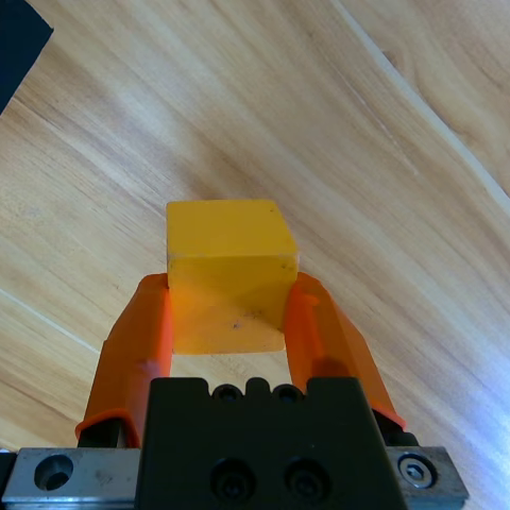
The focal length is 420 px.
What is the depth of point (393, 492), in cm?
6.3
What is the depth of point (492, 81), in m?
0.19
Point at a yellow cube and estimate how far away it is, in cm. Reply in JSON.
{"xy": [233, 249], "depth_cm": 12.9}
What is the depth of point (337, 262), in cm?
22.8
